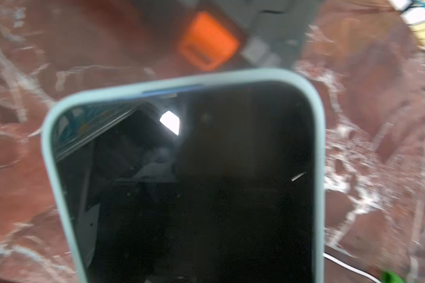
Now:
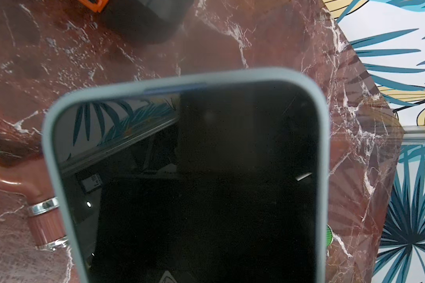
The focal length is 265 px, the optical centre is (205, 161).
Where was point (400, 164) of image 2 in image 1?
out of view
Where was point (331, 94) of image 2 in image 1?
out of view
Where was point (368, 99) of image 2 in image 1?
out of view
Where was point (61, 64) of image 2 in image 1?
hidden
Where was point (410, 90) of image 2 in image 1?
out of view
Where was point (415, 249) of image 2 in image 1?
out of view
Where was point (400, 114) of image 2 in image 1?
out of view
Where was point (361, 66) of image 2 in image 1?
out of view
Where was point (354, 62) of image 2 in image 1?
out of view
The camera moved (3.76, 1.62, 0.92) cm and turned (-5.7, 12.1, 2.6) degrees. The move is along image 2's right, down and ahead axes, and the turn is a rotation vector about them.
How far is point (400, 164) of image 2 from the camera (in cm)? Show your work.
Same point in image 1: out of view, so can't triangulate
Depth ≈ 73.6 cm
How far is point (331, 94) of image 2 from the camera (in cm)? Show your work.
Same point in image 1: out of view, so can't triangulate
Depth ≈ 47.9 cm
